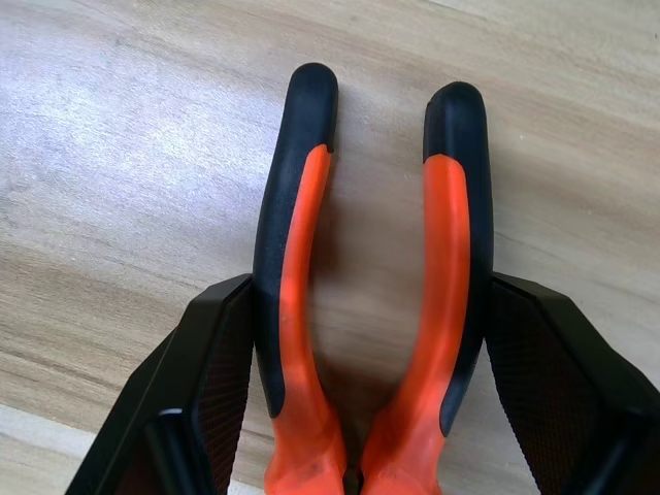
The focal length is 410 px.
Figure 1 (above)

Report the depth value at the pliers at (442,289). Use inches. 3.4 in
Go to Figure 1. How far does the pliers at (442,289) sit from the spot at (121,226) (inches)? 3.3 in
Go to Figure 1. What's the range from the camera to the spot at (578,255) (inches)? 4.3 in
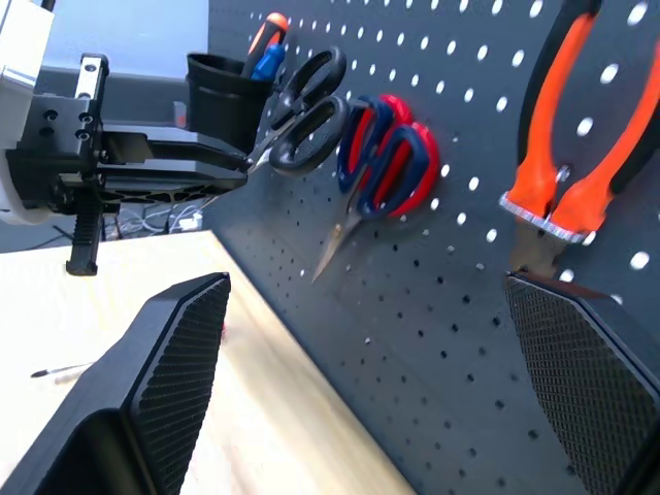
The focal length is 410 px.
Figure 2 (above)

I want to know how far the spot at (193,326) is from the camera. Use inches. 3.1 in
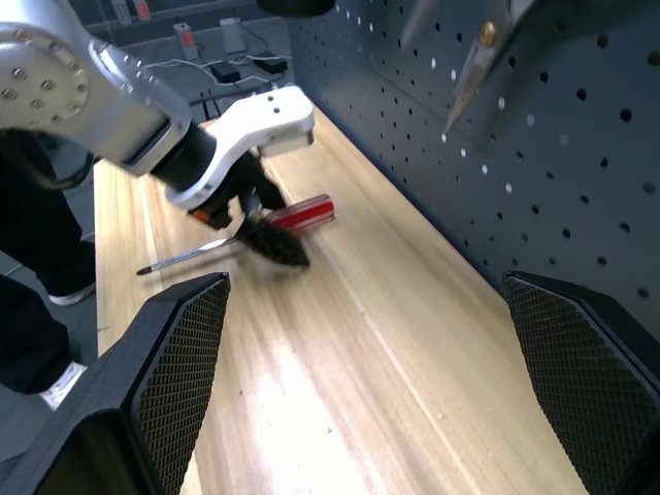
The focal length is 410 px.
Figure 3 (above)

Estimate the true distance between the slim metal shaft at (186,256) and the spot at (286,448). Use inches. 7.4 in
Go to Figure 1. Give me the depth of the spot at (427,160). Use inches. 3.7 in
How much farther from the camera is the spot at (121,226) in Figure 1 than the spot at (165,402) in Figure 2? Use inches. 1.7 in
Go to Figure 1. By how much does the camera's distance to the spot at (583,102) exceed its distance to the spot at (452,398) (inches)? 0.8 in
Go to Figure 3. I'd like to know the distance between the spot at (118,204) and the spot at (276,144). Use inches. 9.3 in
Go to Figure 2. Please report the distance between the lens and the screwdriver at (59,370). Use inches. 15.1 in
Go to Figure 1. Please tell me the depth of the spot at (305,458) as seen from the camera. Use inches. 3.6 in
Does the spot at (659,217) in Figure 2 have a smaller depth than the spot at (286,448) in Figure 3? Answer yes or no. yes
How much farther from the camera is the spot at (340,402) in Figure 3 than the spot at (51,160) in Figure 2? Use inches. 3.1 in
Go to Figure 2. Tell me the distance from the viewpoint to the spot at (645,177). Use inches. 6.7 in
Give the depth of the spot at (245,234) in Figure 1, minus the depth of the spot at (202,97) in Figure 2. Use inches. -10.5 in
